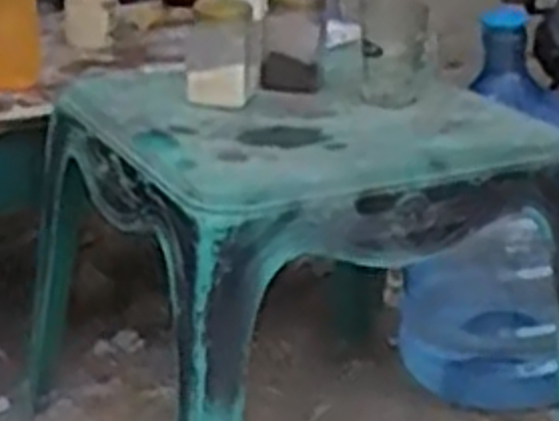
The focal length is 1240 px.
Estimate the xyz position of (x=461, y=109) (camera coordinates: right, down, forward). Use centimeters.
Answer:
(17.9, -10.0, 126.4)

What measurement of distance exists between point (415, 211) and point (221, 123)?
221 mm

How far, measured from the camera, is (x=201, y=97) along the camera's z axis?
1.259 m

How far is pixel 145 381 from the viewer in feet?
5.208

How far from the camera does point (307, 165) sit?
1.133 m

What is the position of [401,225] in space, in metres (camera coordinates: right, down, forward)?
(0.110, 0.014, 1.144)

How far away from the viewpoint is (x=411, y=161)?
3.797 ft

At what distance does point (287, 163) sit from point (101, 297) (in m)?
0.716

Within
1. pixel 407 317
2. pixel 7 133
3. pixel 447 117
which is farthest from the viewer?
pixel 407 317

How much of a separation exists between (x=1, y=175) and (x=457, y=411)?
24.33 inches

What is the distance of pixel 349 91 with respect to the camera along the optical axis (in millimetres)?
1316

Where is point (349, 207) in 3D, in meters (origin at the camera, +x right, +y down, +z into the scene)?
(0.062, -0.002, 1.114)

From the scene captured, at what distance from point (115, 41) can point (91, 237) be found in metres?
0.437

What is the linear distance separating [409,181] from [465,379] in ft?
1.573

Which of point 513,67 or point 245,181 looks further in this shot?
point 513,67

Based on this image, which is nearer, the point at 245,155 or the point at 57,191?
the point at 245,155

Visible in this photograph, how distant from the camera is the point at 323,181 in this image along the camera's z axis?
3.645 feet

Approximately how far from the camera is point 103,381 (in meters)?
1.578

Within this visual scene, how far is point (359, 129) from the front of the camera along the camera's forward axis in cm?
122.6

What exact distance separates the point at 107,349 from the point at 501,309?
520 millimetres

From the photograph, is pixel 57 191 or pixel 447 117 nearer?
pixel 447 117

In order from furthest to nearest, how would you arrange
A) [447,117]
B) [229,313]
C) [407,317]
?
[407,317] > [447,117] > [229,313]

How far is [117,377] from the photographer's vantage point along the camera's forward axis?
159.7cm
